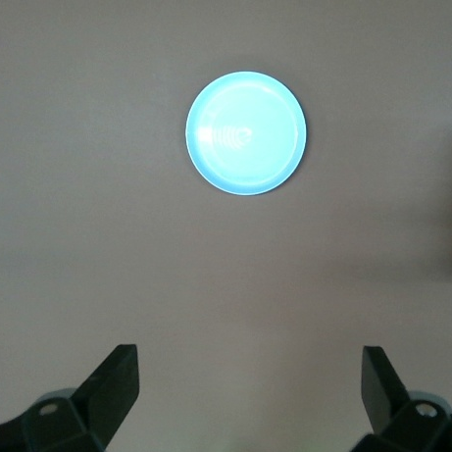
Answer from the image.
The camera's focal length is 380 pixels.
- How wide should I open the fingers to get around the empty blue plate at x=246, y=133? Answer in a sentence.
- The empty blue plate at x=246, y=133 is roughly 18.5 cm across.
